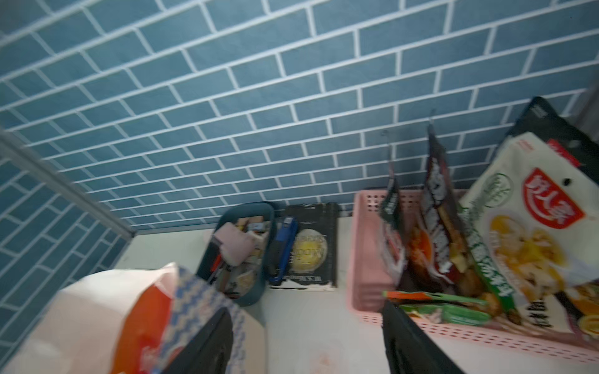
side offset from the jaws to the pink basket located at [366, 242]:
right: 14.9 cm
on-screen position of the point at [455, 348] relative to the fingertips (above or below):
below
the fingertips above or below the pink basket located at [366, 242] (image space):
below
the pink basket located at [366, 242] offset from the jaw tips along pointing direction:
33.6 cm
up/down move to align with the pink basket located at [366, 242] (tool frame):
down: 23.1 cm
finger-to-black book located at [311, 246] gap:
42.4 cm
